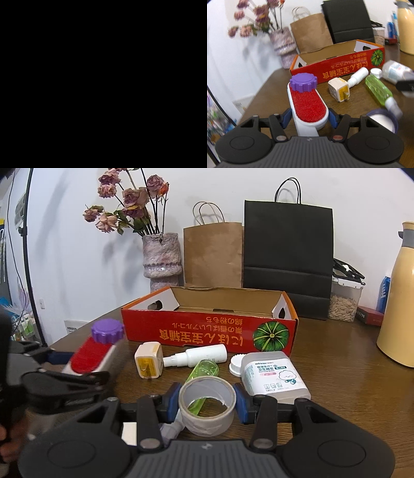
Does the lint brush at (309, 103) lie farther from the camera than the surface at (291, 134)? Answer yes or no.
No
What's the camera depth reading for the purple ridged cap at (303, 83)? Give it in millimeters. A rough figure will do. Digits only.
165
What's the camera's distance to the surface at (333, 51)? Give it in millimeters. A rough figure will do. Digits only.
454
